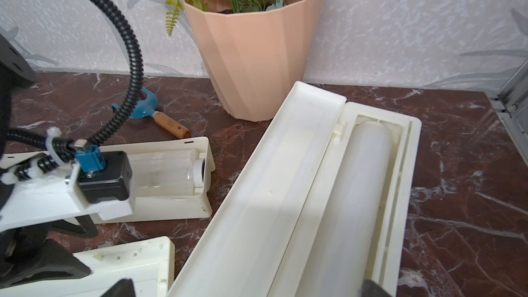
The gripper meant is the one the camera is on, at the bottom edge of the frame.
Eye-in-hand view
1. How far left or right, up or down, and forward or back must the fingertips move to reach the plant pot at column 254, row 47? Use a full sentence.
My fingers reach the plant pot once I move 11 mm right, 81 mm up and 255 mm forward.
